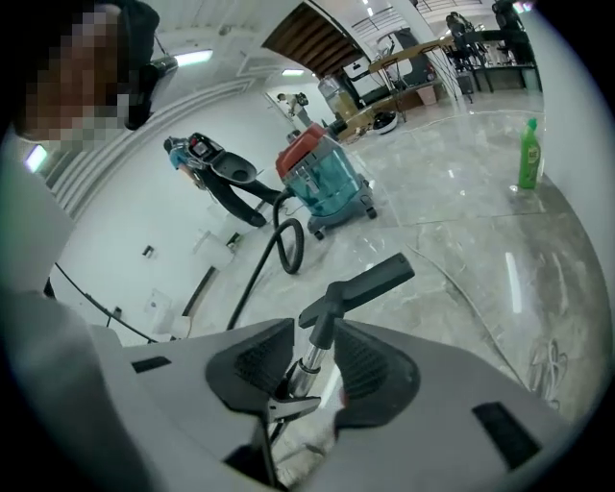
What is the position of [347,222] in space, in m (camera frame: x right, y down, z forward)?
(0.183, -0.125, 0.715)

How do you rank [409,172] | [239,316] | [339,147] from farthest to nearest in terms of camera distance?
[239,316], [409,172], [339,147]

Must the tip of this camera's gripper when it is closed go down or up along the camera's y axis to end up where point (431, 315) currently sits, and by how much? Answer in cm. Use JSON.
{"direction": "down", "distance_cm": 11.1}

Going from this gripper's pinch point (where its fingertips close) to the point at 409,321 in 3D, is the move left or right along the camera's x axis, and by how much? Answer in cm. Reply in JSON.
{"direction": "right", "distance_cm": 25.2}

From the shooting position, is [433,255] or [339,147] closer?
[433,255]

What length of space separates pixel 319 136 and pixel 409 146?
79.9 centimetres

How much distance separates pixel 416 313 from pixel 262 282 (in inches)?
31.97

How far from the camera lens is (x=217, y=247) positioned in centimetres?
177.7

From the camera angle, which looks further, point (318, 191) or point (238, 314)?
point (238, 314)

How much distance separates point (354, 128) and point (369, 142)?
1286 millimetres

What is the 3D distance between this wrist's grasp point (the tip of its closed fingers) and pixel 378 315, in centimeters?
34.8

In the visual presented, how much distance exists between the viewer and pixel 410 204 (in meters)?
0.519

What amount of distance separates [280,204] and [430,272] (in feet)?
2.581

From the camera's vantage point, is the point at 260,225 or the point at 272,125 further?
the point at 272,125

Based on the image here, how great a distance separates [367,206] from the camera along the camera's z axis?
58.2 cm

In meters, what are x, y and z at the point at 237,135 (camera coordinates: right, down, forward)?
(-1.636, -2.498, 2.595)

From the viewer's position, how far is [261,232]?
5.629ft

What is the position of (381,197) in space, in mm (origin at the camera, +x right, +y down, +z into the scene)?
(353, -248, 662)

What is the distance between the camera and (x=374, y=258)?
1.598 ft

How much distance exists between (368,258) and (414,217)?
0.237 m

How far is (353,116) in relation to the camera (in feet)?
6.654

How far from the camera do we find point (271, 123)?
3.159 m

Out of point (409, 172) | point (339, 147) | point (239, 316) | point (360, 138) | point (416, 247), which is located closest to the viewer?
point (416, 247)

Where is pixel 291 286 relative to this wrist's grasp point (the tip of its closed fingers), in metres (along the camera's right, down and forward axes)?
(-0.085, 0.136, 0.573)

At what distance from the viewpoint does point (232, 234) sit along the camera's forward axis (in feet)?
8.483

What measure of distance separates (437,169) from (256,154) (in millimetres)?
3547

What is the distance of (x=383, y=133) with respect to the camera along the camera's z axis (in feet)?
4.214
